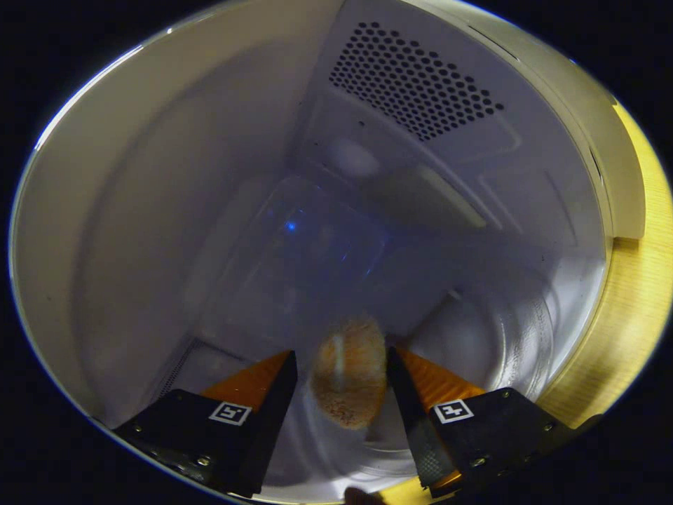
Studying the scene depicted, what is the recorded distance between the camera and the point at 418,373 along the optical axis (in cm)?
9.6

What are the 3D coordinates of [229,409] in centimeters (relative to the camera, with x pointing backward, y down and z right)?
(-5.8, 6.8, -4.2)

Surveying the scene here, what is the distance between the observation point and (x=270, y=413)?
0.068 m

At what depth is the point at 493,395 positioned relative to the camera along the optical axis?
0.056 meters

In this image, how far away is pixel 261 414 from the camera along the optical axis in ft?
0.203

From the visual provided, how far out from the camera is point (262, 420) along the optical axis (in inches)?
2.31

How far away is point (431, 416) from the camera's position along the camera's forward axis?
5.5cm

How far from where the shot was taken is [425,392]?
0.076 m

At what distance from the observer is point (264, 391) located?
0.081 meters

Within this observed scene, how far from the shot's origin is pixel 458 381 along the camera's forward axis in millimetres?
81
